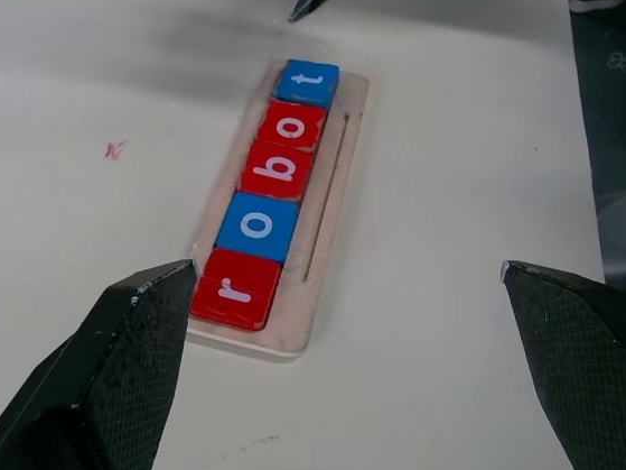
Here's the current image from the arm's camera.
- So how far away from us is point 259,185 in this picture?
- ~0.210 m
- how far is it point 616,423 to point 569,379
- ~0.013 m
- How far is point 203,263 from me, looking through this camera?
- ~0.194 m
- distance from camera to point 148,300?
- ~0.076 m
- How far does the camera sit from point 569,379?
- ~0.078 m
